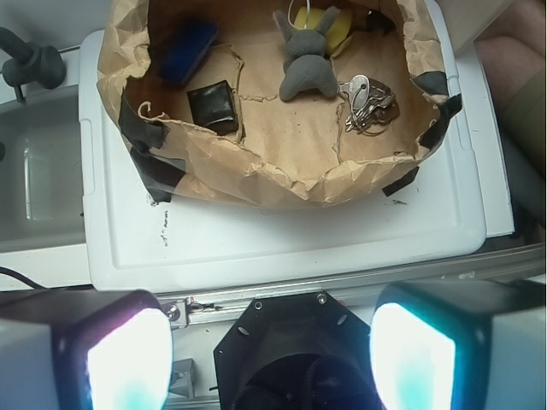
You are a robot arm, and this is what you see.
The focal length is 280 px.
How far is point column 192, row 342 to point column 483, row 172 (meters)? 0.353 m
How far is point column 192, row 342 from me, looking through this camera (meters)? 0.282 m
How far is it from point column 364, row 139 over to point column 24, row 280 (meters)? 0.397 m
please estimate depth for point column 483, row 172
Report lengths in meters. 0.285 m
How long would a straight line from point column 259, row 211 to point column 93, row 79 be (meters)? 0.241 m
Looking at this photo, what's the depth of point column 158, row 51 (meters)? 0.291 m
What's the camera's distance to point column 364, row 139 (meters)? 0.288 m
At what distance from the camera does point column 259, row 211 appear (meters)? 0.286 m
